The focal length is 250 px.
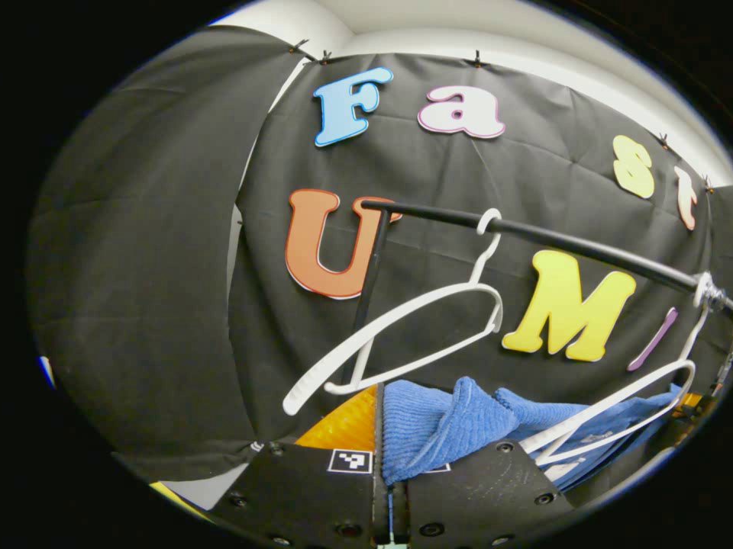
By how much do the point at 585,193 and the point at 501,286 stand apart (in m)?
0.338

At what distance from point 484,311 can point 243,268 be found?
2.049 feet

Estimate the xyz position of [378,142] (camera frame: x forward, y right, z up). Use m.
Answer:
(0.512, 0.020, 0.367)

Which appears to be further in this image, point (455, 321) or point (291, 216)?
point (291, 216)

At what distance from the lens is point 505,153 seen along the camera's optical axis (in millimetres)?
420

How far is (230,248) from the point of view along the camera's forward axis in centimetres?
62.2

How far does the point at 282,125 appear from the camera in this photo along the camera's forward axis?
567 mm

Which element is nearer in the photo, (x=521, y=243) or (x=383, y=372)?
(x=521, y=243)

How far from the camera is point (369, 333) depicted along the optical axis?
14.0 cm

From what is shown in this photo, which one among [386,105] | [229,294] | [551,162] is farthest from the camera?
[229,294]

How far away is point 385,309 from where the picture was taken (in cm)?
52.4

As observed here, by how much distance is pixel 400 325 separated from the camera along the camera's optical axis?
51.2 centimetres

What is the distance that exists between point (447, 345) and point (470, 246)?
0.247 metres

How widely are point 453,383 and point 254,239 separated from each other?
646mm

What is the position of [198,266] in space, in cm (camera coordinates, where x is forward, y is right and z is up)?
(52.2, -44.1, 2.5)

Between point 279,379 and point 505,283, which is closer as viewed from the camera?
point 505,283

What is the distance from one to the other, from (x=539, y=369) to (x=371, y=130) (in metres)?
0.797

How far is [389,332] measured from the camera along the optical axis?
52.0 cm

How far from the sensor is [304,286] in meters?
0.556

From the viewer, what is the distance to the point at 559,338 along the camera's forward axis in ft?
1.315

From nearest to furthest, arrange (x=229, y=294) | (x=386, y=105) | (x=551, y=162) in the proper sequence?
(x=551, y=162) < (x=386, y=105) < (x=229, y=294)

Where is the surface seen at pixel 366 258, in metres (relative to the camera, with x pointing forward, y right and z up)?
(0.512, -0.001, 0.038)

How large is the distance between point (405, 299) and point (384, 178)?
0.315 m
